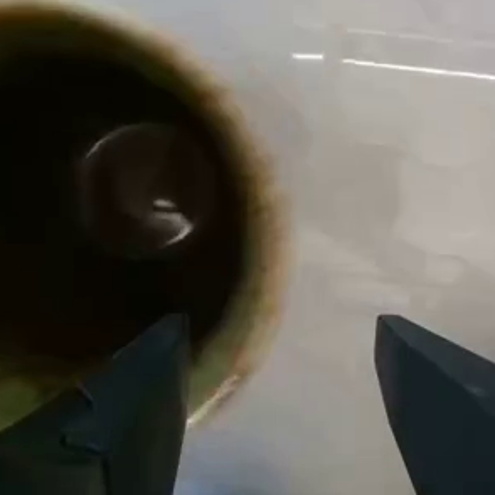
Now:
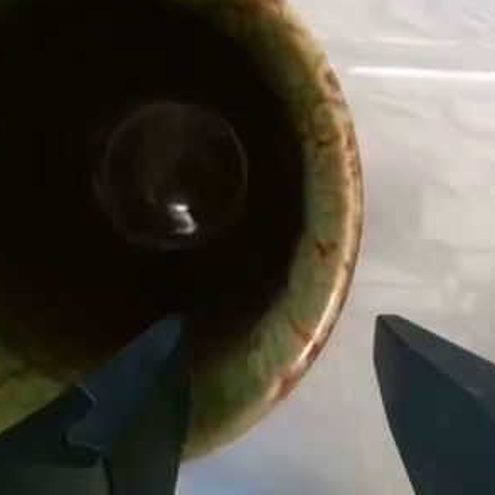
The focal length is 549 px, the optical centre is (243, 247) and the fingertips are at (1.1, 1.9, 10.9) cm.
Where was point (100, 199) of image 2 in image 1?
[79, 215]
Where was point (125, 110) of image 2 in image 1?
[102, 131]
